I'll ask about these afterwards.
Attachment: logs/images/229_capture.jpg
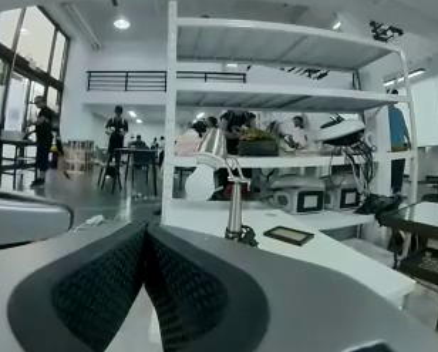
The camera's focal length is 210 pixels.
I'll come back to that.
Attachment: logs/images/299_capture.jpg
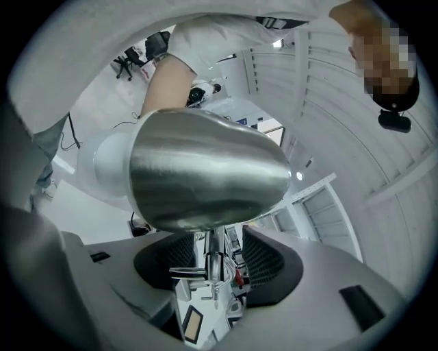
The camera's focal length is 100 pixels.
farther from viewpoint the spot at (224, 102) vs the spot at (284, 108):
spot at (224, 102)
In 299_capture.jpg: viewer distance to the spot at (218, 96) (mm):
2527
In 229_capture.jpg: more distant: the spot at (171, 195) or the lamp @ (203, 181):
spot at (171, 195)
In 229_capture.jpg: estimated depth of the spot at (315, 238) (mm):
816
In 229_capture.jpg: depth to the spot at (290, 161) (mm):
1268
